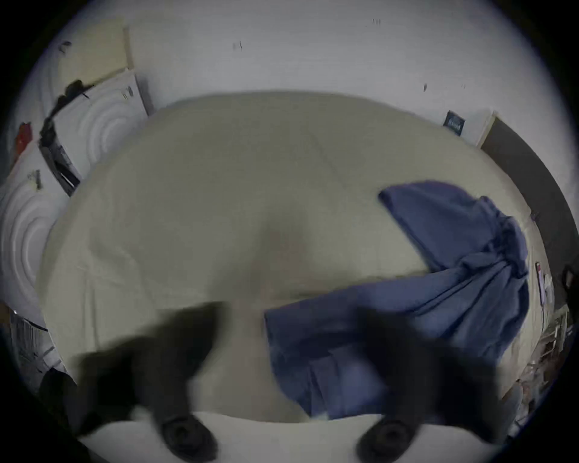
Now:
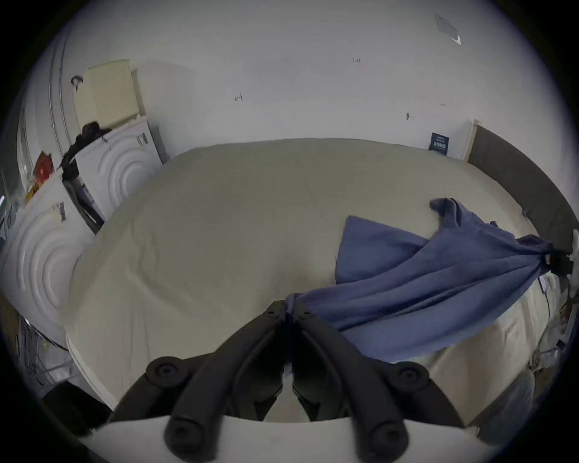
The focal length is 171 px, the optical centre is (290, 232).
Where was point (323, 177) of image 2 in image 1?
[335, 124]
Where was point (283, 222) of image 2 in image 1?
[280, 169]
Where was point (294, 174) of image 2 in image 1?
[298, 119]
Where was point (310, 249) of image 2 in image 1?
[322, 209]
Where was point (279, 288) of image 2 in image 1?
[268, 273]
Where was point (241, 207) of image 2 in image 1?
[223, 150]
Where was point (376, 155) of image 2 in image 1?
[394, 117]
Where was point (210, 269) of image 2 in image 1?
[166, 234]
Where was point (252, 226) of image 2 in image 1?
[235, 173]
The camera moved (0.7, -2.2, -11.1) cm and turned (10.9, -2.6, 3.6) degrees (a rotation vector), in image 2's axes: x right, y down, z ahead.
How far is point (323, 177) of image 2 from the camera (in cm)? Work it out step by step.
Same point in image 1: (335, 124)
Lens distortion: too large to triangulate
Depth by eye ≈ 47.3 cm
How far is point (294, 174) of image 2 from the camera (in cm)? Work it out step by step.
Same point in image 1: (298, 119)
Lens distortion: too large to triangulate
Depth by eye ≈ 49.4 cm
